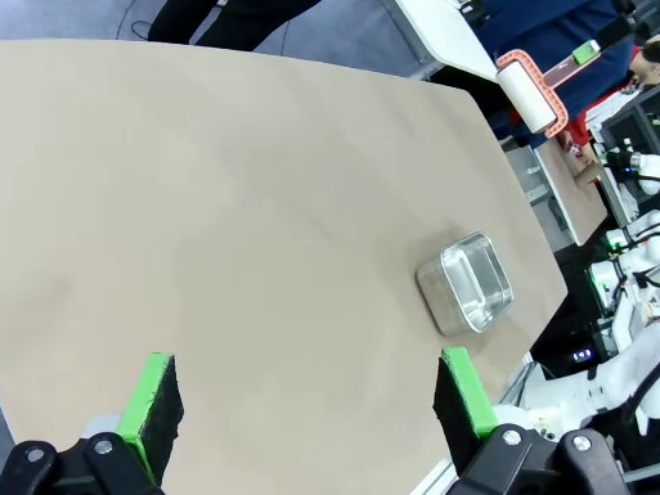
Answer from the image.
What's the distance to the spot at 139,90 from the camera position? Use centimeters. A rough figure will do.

approx. 44 cm

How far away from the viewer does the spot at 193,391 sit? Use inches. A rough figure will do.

approx. 14 in

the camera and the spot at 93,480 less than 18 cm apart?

yes

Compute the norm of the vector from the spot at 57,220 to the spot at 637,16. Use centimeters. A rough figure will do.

approx. 75 cm

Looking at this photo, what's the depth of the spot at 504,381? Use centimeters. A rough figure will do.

approx. 72 cm

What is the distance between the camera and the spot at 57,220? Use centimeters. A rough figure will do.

approx. 34 cm

